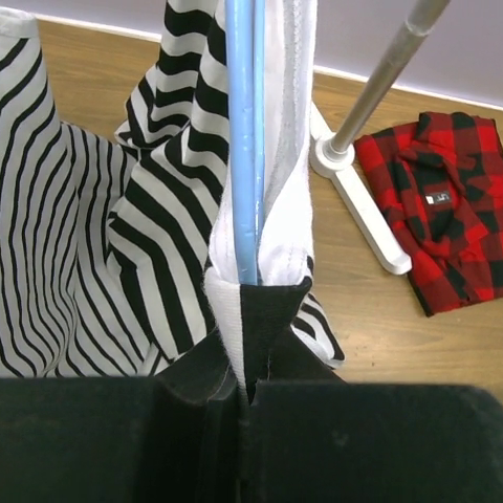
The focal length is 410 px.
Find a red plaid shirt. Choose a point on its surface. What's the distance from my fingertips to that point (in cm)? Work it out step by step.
Where the fingertips would meet: at (258, 308), depth: about 14.9 cm
Red plaid shirt: at (449, 203), depth: about 57.6 cm
Forward = object depth - fingertip depth = 57.6 - 14.9 = 42.7 cm
Right of the fingertips: about 25.0 cm
Down from the fingertips: about -9.3 cm
Distance = sqrt(forward^2 + right^2 + down^2) = sqrt(42.7^2 + 25.0^2 + (-9.3)^2) = 50.3 cm
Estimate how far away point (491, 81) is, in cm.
62.5
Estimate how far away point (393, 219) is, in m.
0.55
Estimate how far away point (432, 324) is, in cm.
55.3
